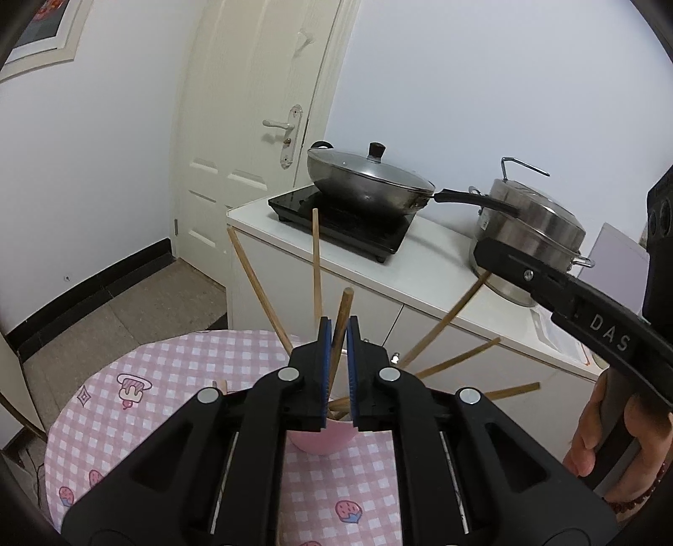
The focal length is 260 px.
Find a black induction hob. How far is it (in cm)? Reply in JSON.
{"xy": [377, 237], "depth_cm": 49.5}
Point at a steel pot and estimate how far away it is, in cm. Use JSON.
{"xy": [547, 232], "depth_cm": 39.5}
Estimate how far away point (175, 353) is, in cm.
28.3
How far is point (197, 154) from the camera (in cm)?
112.7
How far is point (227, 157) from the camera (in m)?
1.06
